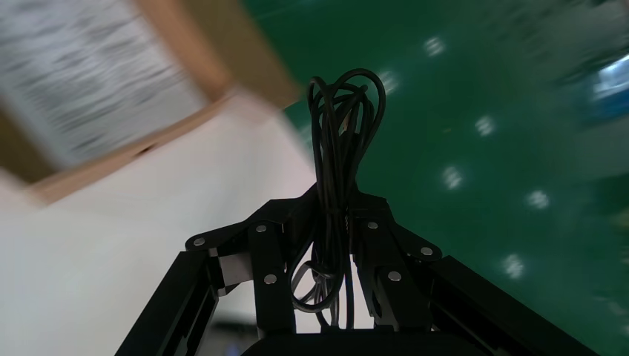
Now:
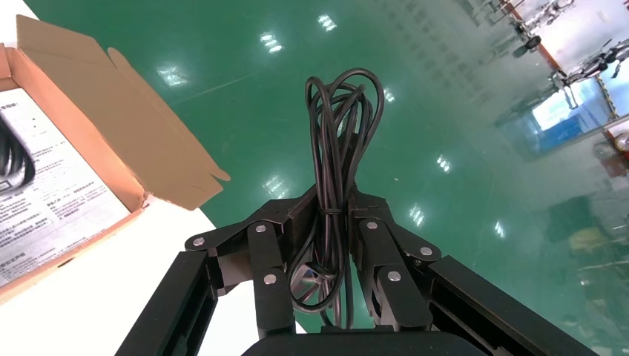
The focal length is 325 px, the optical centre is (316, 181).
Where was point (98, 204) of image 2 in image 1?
[177, 95]
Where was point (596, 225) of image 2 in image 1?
out of view
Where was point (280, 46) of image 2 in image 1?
out of view
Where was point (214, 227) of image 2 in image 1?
[297, 138]
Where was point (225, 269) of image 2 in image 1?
on the gripper
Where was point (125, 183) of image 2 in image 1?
[207, 70]
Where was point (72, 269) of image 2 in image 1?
[153, 163]
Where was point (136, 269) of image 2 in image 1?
[218, 172]
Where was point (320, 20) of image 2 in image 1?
out of view
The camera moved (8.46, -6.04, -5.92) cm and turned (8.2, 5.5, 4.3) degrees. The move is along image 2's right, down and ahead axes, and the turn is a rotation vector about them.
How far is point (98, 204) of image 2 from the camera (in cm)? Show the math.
In image 1: (177, 95)
Lens distortion: small
Without the rotation = (177, 95) rotated by (-8.2, -5.5, -4.3) degrees = (138, 152)
Disparity in y = 152 - 204 = -52 px
Pixels from centre = 152 - 181 = -29 px
Depth = (focal length * move down - pixels from centre * move ahead) / disparity = (325 * (-6.04) - (-29) * (-5.92)) / (-52) = (-1963 - 171.68) / (-52) = -2134.68 / (-52) = 41.1 cm
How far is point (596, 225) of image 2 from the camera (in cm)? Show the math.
In image 1: out of view, so can't triangulate
Depth: about 154.8 cm
